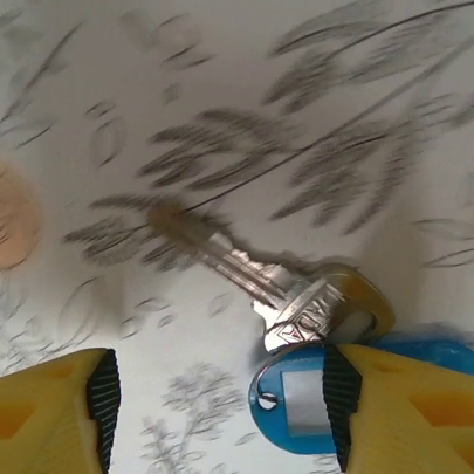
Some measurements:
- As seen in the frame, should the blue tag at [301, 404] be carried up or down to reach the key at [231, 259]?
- up
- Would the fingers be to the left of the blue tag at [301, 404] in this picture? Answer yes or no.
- yes
